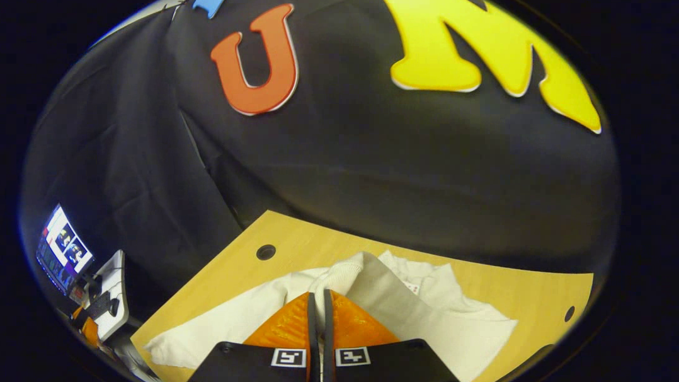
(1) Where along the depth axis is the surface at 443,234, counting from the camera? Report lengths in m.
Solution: It's 0.350 m away.
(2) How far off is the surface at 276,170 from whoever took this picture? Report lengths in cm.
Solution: 49.2 cm from the camera.
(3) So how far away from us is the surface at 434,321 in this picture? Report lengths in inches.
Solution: Looks like 9.0 in.
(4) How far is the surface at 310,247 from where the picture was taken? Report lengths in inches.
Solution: The depth is 18.5 in.
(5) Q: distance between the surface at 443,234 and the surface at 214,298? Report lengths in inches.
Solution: My estimate is 21.2 in.
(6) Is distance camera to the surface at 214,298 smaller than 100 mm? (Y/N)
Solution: N.
